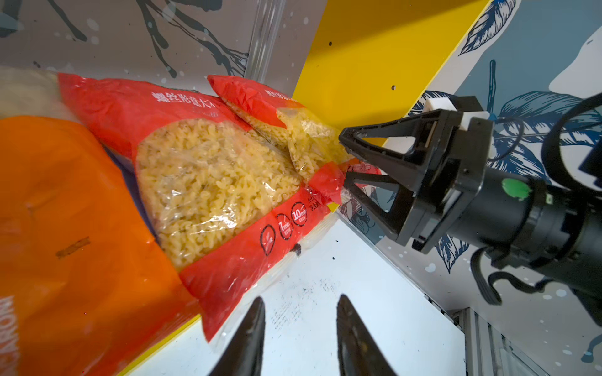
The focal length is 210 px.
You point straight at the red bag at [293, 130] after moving 0.4 cm to the left and 3.1 cm up.
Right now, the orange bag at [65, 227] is 12.8 cm from the gripper tips.
